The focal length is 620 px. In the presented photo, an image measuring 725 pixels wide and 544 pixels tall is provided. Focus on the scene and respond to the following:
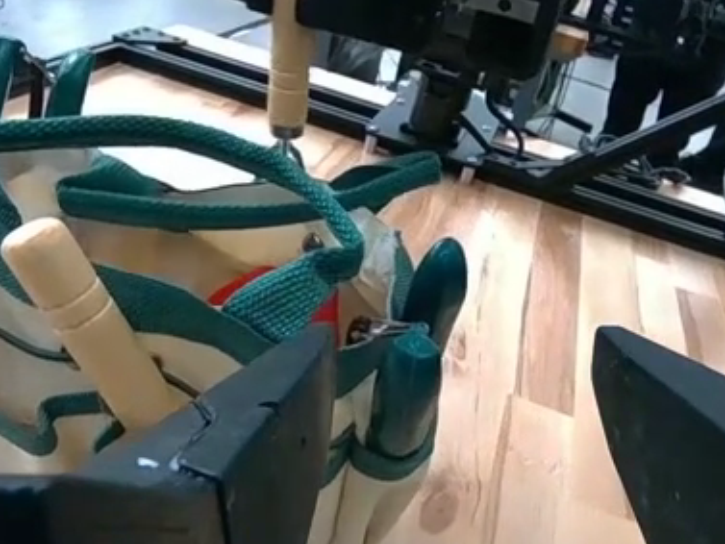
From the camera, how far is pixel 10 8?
339.8 centimetres

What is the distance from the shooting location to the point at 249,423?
0.071 m

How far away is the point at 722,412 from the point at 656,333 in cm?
46.2

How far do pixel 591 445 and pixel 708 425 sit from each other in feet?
1.087

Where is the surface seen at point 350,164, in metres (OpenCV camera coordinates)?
(-0.010, -0.109, 0.629)

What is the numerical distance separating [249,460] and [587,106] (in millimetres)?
3485

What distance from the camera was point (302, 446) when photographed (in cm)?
8.7

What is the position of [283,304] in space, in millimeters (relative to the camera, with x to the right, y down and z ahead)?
(-18, 7, 145)

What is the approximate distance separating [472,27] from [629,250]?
15.00 inches

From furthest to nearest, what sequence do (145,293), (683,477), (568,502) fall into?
(568,502) > (145,293) > (683,477)

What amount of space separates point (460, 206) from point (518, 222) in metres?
0.059

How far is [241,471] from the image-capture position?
0.215ft

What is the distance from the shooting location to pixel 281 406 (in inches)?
3.04

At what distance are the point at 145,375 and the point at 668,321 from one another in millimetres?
471

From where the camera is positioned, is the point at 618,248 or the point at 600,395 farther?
the point at 618,248

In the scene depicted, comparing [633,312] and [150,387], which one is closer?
[150,387]

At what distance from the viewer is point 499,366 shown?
1.370 ft

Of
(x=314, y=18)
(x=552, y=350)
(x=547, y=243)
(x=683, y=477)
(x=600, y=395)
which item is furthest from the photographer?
(x=547, y=243)

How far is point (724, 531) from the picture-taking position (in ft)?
0.221

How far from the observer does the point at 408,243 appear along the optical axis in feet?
1.728

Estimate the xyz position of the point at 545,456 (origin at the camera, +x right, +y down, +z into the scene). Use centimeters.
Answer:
(10.7, 10.8, 35.8)

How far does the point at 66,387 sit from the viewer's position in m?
0.166

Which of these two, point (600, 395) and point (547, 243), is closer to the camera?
point (600, 395)
